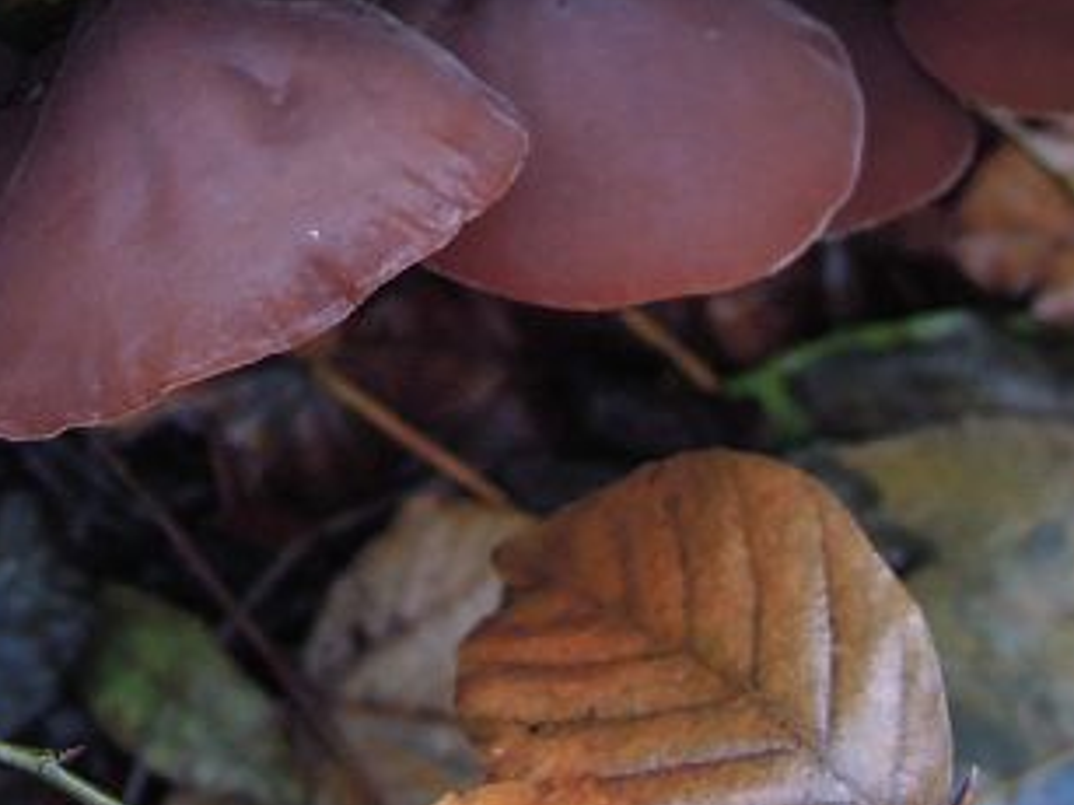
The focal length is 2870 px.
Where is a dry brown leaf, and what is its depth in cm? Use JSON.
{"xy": [711, 652], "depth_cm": 25.0}
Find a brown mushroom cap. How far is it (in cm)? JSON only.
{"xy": [187, 201], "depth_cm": 23.1}
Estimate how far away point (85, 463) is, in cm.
31.5
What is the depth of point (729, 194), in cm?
24.9
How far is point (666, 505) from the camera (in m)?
0.259
